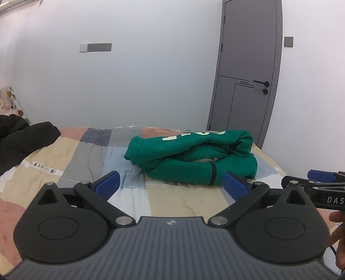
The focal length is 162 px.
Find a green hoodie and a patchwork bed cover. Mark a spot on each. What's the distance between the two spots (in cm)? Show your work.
Green hoodie: pixel (191, 159), depth ~ 55.4 cm
Patchwork bed cover: pixel (71, 155), depth ~ 63.1 cm
Gap across the image ~ 53.2 cm
Depth gap = 63.1 - 55.4 = 7.7 cm
Total distance = sqrt(gap across the image**2 + depth gap**2) = sqrt(53.2**2 + 7.7**2) = 53.8 cm
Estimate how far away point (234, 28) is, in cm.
151.7
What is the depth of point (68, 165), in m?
0.564
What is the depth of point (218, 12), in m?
1.611
